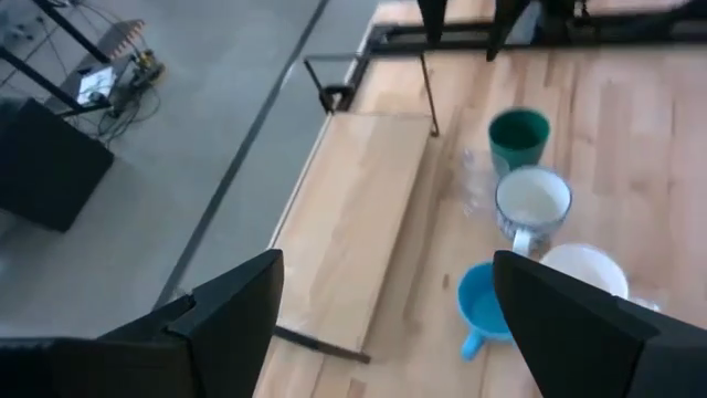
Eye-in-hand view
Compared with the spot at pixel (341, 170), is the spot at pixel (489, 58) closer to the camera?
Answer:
yes
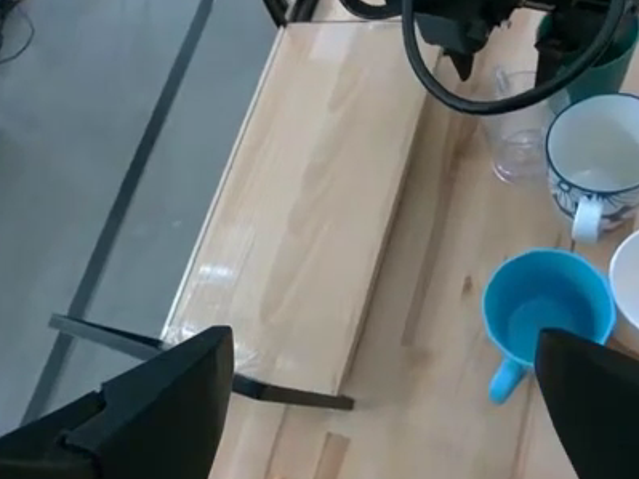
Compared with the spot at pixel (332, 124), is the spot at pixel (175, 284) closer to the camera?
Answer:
no
